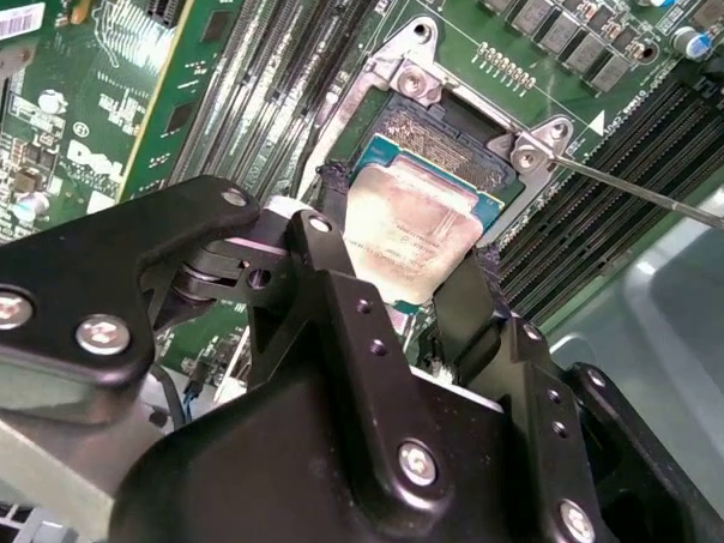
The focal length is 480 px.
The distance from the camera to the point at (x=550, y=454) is 7.7 cm.
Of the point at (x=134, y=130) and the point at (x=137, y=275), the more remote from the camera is the point at (x=134, y=130).
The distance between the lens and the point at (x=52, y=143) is 16.7 cm.
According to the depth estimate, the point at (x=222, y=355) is 22.8 cm from the camera.
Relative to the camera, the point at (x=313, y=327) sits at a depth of 8.7 cm.
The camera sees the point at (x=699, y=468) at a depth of 13.5 cm.
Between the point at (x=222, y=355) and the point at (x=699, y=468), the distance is 18.9 cm.
